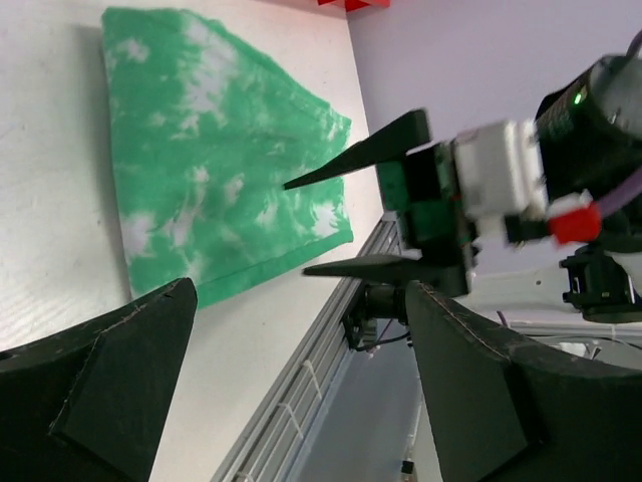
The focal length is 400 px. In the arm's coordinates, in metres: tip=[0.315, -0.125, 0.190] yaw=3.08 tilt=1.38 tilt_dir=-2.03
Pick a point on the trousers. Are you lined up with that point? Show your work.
Trousers: at (221, 171)
Where the gripper would land if lowered vertically: (33, 305)
Error right in the picture ≈ 0.106 m
Error up in the picture ≈ 0.119 m
Picture right, in the arm's axes = (cos(yaw), sin(yaw)) = (cos(3.08), sin(3.08)) = (-0.998, 0.062)
Picture up, in the arm's axes = (-sin(yaw), cos(yaw)) = (-0.062, -0.998)
Move = error right × picture right + error up × picture up = 0.106 × (-0.998, 0.062) + 0.119 × (-0.062, -0.998) = (-0.113, -0.112) m
Target = tip + move = (0.315, -0.125) + (-0.113, -0.112) = (0.202, -0.237) m
Length of the move = √((-0.113)² + (-0.112)²) = 0.159 m
Lined up (within 0.02 m)? 0.159 ≥ 0.02, so no
